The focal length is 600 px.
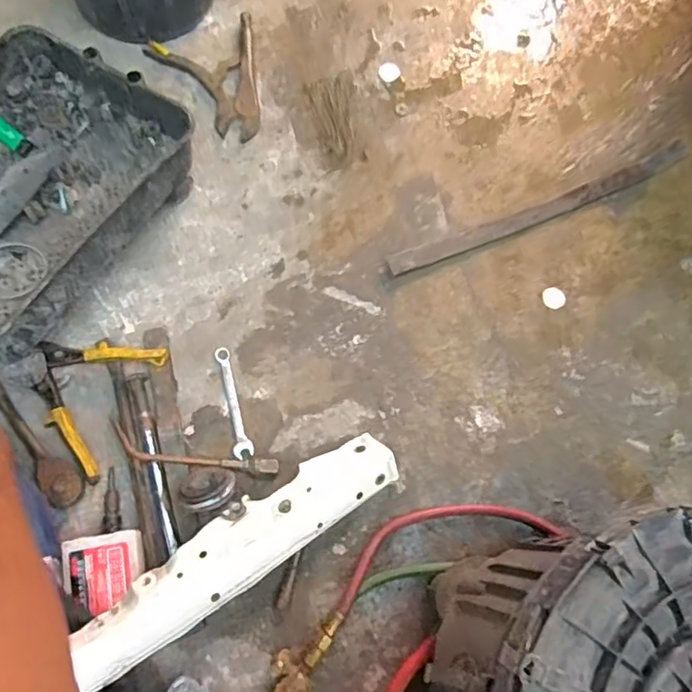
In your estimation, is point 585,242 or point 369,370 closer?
point 369,370

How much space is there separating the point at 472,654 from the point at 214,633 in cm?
29.3

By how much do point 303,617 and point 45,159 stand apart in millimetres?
658

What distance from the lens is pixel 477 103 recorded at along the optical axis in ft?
3.036

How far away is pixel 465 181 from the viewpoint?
886mm

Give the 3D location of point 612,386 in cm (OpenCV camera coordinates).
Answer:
(33.9, 5.4, 80.5)

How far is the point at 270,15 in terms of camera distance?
94.0 cm

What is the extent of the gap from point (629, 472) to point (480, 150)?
0.485 meters

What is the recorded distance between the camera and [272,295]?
31.99 inches

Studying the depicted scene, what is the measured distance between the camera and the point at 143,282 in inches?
31.49

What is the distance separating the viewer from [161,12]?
866mm

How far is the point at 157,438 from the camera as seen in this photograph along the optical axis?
0.715 m

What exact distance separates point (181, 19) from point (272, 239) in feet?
1.209

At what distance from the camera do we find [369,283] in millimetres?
823

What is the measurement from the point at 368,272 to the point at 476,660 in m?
0.484

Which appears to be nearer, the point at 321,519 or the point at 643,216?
the point at 321,519

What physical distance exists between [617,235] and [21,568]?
83.2cm

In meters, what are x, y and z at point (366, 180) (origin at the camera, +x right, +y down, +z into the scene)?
(0.025, -0.234, 0.873)

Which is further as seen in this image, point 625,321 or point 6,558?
point 625,321

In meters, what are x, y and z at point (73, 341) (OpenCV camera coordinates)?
(-0.355, -0.006, 0.755)

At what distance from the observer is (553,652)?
1.433ft

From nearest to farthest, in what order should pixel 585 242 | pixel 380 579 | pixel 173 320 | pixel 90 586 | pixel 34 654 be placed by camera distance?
1. pixel 34 654
2. pixel 90 586
3. pixel 380 579
4. pixel 173 320
5. pixel 585 242

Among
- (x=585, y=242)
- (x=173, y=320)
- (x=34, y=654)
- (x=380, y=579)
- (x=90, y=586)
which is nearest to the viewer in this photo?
(x=34, y=654)
